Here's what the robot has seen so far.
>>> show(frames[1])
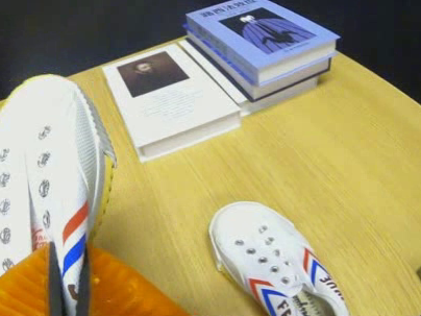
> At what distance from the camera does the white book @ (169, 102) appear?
Roughly 20.1 inches
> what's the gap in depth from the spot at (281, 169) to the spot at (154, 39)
Roughly 13.1 inches
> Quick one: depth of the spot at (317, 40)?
Roughly 18.9 inches
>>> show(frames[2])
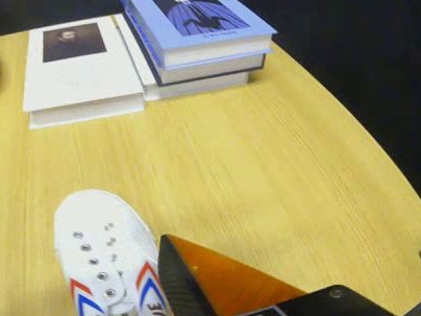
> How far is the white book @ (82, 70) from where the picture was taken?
Roughly 17.2 inches
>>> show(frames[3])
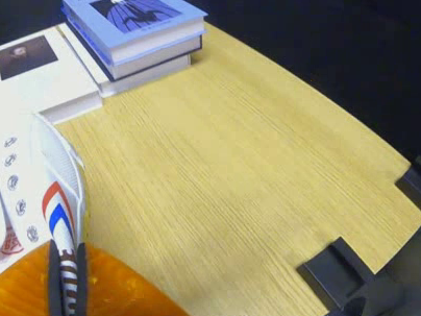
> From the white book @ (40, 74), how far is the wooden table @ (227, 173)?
Roughly 13.0 inches
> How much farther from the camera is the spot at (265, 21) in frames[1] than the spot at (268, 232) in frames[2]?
8.4 inches
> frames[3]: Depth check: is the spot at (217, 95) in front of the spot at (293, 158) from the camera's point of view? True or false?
False
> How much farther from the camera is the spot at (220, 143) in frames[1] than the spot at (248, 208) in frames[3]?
5.0 inches
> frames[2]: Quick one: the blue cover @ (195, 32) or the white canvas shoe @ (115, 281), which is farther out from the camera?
The blue cover
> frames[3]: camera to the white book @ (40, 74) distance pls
Roughly 18.1 inches
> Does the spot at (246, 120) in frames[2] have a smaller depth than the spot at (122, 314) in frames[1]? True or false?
False
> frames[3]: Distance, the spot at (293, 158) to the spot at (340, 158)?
Roughly 2.5 inches
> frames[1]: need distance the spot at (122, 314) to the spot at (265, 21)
Roughly 22.0 inches
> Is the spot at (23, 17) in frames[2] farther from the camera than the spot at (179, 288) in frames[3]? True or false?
True
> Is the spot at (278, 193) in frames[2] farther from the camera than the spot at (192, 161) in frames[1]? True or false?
False
